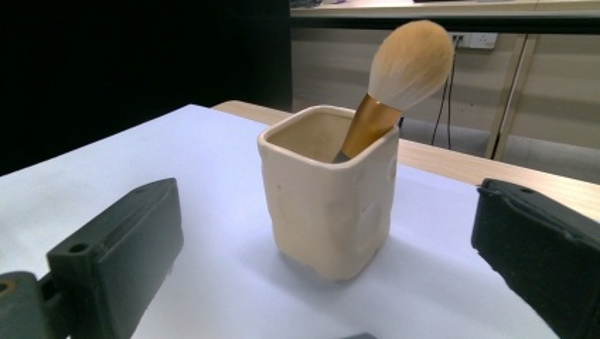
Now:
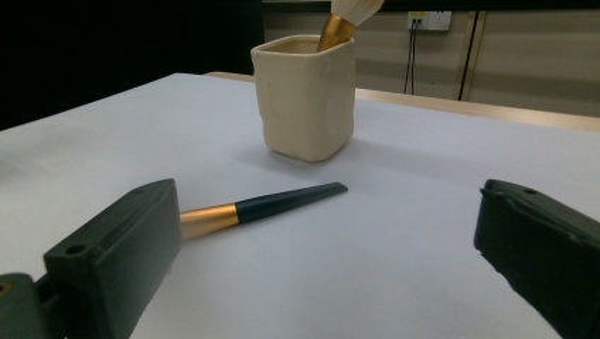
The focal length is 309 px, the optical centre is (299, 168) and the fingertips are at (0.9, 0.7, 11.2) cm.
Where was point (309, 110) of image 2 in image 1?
[331, 229]
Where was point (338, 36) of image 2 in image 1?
[377, 124]
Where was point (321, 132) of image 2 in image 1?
[347, 252]
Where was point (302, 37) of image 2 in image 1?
[329, 109]
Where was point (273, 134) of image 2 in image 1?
[284, 238]
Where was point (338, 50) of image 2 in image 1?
[375, 151]
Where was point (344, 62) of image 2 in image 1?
[383, 162]
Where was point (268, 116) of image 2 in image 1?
[278, 218]
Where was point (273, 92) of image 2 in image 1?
[285, 197]
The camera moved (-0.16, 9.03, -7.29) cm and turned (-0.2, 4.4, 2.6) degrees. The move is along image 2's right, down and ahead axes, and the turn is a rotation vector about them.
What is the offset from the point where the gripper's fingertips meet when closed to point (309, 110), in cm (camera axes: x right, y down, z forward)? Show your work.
Same point in image 1: (331, 229)
Lens distortion: small
With the camera's turn undone = (331, 229) rotated by (0.2, -4.4, -2.6) degrees = (310, 227)
Disparity in y = 227 - 110 = 117 px
Pixels from centre = 227 - 168 = 59 px
Depth = (focal length * move down - pixels from centre * move ahead) / disparity = (309 * 9.03 - 59 * (-7.29)) / 117 = (2790.27 - (-430.11)) / 117 = 3220.38 / 117 = 27.5 cm
Right of the camera = (x - centre x) * depth / focal length = (309 - 299) * 27.5 / 309 = 0.9 cm
Down from the camera = (y - centre y) * depth / focal length = (110 - 168) * 27.5 / 309 = -5.2 cm
From the fingertips = (right, down, depth) - fingertips = (0.9, -5.2, 27.5) - (0.9, 0.7, 11.2) = (0.0, -5.9, 16.3) cm
Between the fingers? no
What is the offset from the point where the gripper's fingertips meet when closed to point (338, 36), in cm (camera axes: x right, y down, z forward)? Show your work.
Same point in image 1: (377, 124)
Lens distortion: small
With the camera's turn undone = (377, 124) rotated by (0.2, -4.4, -2.6) degrees = (350, 121)
Disparity in y = 121 - 36 = 85 px
Pixels from centre = 121 - 168 = -47 px
Depth = (focal length * move down - pixels from centre * move ahead) / disparity = (309 * 9.03 - (-47) * (-7.29)) / 85 = (2790.27 - 342.63) / 85 = 2447.64 / 85 = 28.8 cm
Right of the camera: about 3.7 cm
Down from the camera: about -12.5 cm
From the fingertips = (right, down, depth) - fingertips = (3.7, -12.5, 28.8) - (0.9, 0.7, 11.2) = (2.8, -13.2, 17.6) cm
Between the fingers? no
